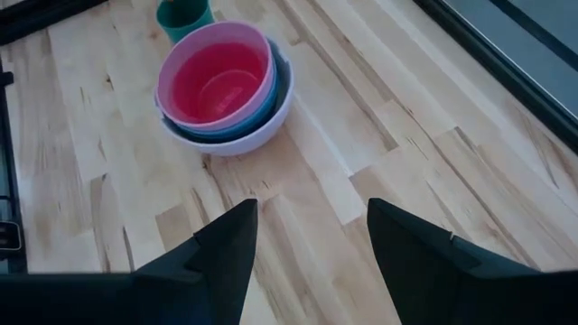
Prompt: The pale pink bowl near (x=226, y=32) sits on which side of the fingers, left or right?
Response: left

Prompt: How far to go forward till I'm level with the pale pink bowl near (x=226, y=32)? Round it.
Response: 32 cm

